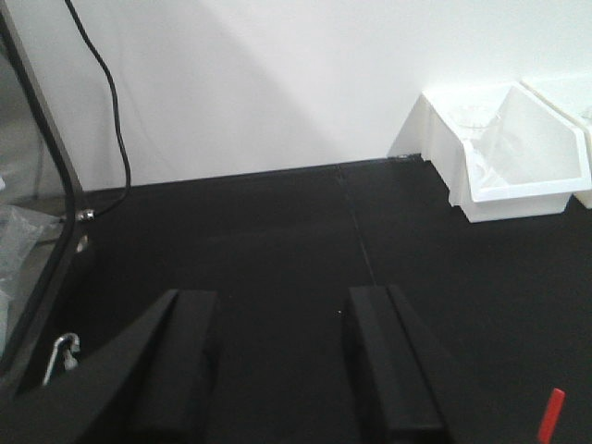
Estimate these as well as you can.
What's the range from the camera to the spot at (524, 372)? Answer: 443 mm
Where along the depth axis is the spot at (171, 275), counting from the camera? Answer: 604 mm
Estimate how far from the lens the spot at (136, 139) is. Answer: 753 mm
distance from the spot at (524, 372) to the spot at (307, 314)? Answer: 225 mm
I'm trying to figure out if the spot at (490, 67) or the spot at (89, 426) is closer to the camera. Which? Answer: the spot at (89, 426)
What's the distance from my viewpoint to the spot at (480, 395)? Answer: 78 mm
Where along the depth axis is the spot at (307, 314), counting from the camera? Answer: 527 mm
